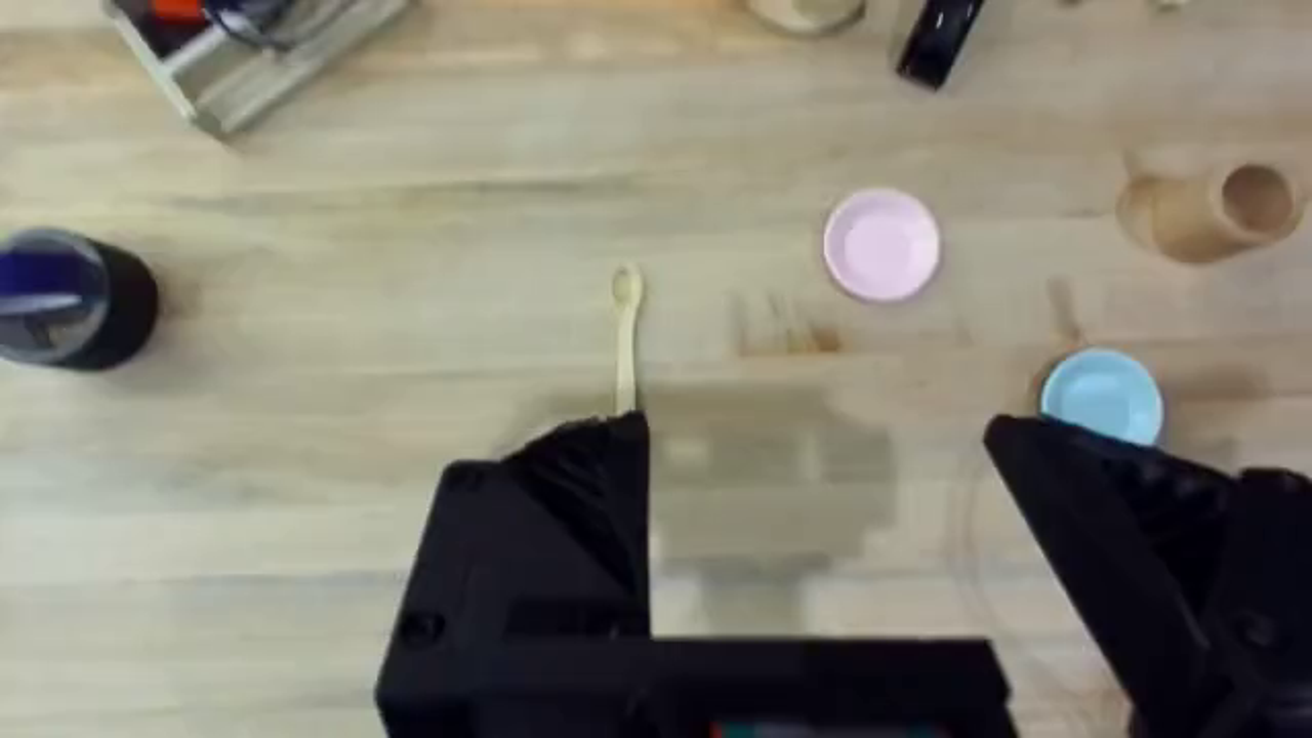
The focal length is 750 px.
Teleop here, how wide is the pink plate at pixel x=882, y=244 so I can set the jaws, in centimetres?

Approximately 8 centimetres.

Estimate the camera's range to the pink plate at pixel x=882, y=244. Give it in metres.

About 0.52 metres.

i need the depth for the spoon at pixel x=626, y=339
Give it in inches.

21 inches or so.

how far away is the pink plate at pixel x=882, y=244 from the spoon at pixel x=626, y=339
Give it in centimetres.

Around 19 centimetres, point to point.

